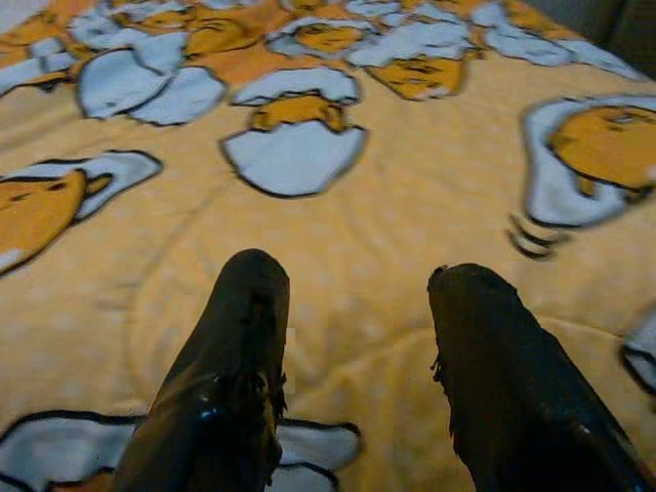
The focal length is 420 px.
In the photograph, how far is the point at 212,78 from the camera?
522mm

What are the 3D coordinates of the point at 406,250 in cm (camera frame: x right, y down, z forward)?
(5.6, 0.6, 30.2)

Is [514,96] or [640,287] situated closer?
[640,287]

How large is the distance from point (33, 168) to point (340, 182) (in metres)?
0.267

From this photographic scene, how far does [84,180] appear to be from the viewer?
1.154 feet

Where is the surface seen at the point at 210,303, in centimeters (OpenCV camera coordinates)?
(-2.2, 1.2, 7.9)

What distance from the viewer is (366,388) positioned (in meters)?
0.270

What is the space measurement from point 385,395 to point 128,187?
0.862ft

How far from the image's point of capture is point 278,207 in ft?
1.088

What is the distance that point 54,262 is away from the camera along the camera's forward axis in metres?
0.289

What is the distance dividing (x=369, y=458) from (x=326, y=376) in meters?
0.065

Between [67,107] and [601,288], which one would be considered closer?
[601,288]

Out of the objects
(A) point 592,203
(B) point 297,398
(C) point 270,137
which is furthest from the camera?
(C) point 270,137

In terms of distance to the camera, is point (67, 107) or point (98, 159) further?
point (67, 107)

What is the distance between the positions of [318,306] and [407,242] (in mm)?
84

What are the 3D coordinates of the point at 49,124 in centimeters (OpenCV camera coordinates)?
(-28.4, -12.0, 42.5)

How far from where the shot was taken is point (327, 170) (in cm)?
36.7

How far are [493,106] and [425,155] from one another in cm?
12.5

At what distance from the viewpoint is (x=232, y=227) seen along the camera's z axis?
318mm

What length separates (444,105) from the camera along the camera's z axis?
0.450 meters

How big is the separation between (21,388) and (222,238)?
0.519ft

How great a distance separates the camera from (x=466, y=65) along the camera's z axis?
20.83 inches

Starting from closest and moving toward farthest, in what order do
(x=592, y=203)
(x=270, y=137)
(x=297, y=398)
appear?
(x=297, y=398) → (x=592, y=203) → (x=270, y=137)
